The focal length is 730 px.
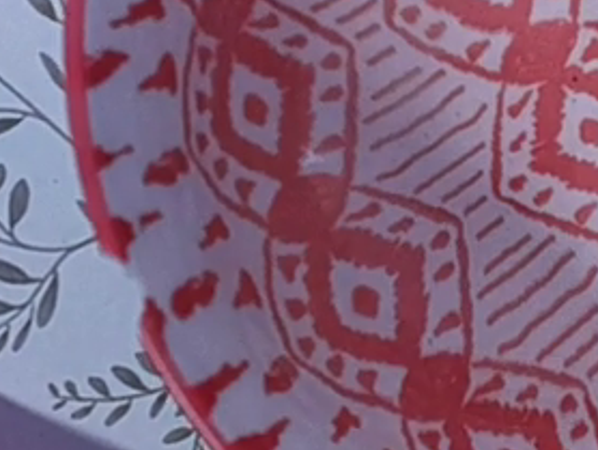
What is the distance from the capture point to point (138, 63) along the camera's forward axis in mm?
66

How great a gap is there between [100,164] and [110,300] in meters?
0.057

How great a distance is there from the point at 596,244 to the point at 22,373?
93 mm

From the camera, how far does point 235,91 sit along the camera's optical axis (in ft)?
0.300

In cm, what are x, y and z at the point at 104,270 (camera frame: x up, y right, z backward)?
(-0.7, -3.0, -11.2)

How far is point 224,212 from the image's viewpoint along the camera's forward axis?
0.083 meters

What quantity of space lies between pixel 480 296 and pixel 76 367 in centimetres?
6.3

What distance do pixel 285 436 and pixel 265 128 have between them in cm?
4.7

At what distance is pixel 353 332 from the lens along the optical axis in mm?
95

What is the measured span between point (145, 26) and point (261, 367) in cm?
3.4

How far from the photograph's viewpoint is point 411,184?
108 millimetres

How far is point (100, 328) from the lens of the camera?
111 millimetres

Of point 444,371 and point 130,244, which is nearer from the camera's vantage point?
point 130,244

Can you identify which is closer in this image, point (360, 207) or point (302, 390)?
point (302, 390)

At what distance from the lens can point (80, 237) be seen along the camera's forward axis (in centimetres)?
11.2

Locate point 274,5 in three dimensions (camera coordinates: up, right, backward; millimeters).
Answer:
(30, -3, -96)

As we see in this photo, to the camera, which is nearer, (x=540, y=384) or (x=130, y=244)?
(x=130, y=244)

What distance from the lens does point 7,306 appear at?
0.109 metres

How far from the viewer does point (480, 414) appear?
95 millimetres

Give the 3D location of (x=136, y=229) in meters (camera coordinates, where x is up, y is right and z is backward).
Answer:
(0.000, -0.013, -0.059)

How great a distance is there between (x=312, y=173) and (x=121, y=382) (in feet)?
0.145
